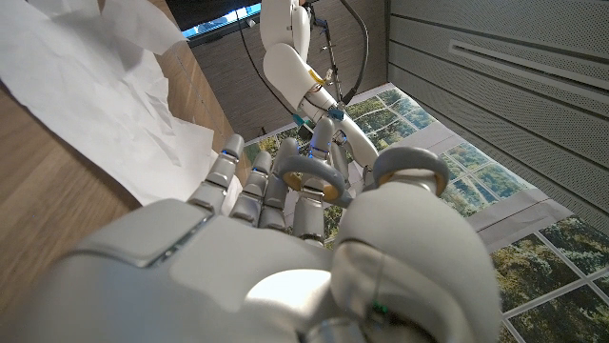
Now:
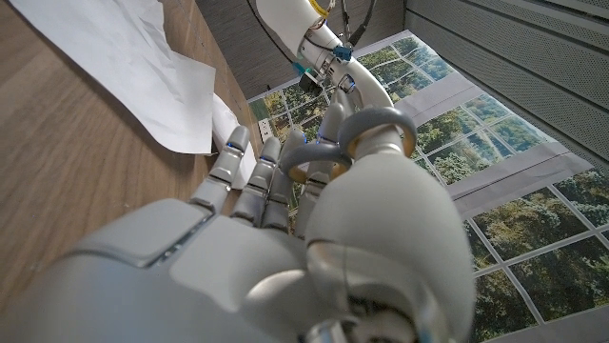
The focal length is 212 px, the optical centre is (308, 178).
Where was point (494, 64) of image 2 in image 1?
[471, 111]
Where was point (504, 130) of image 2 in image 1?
[487, 176]
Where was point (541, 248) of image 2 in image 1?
[538, 298]
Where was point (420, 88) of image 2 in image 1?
[405, 135]
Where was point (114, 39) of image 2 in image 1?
[121, 120]
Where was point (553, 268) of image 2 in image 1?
[553, 320]
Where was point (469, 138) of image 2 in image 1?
[455, 184]
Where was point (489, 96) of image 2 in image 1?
[470, 145]
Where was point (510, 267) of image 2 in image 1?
[510, 319]
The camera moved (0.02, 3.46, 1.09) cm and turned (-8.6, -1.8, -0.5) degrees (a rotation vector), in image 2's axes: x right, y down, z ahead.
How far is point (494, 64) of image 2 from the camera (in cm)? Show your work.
Same point in image 1: (471, 111)
Lens distortion: small, but non-square pixels can throw off triangulation
Depth ≈ 142.3 cm
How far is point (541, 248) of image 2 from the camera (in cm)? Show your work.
Same point in image 1: (538, 298)
Lens distortion: small, but non-square pixels can throw off triangulation
Depth ≈ 49.3 cm
